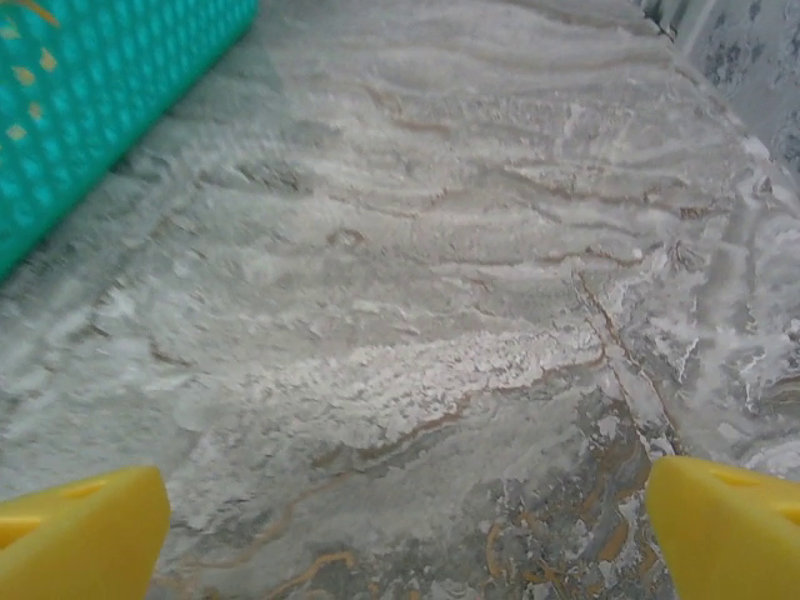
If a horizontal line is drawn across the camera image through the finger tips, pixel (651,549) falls below it.
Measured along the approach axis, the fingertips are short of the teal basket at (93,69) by 12.8 centimetres.
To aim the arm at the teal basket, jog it 11.4 centimetres to the left and 7.3 centimetres up.
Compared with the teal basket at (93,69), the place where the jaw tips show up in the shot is lower.
